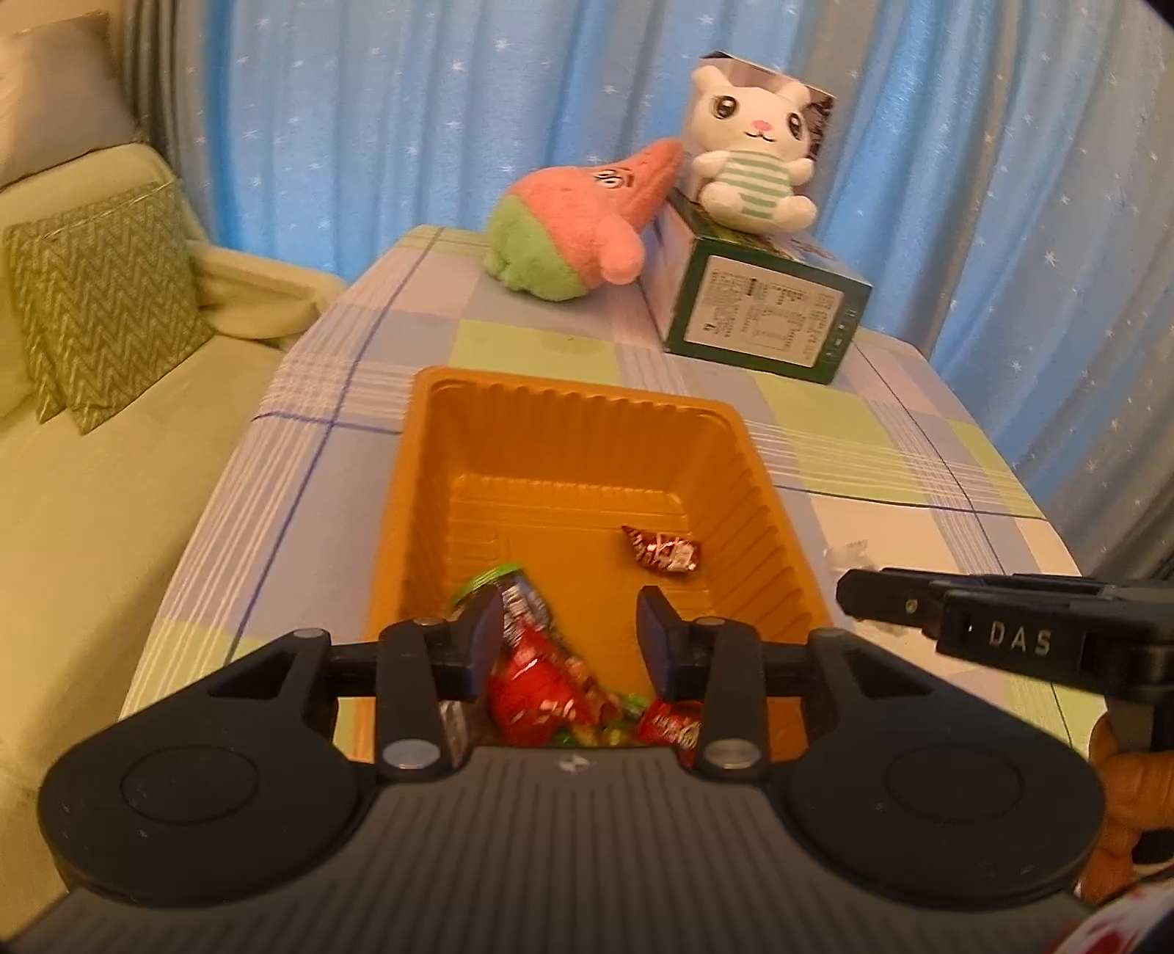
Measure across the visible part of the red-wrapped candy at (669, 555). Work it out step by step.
Actual span: about 4.2 cm
Endpoints: (631, 547), (698, 561)
Span in the image = sqrt((698 - 631)^2 + (561 - 547)^2) = 68 px
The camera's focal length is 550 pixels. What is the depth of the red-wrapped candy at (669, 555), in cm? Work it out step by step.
Distance = focal length * actual span / span in the image = 550 * 4.2 / 68 = 34.0 cm
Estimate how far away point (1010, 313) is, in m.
0.710
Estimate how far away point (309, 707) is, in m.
0.069
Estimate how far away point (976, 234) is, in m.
0.649
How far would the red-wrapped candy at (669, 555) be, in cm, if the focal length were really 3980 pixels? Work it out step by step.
Distance = focal length * actual span / span in the image = 3980 * 4.2 / 68 = 245.8 cm
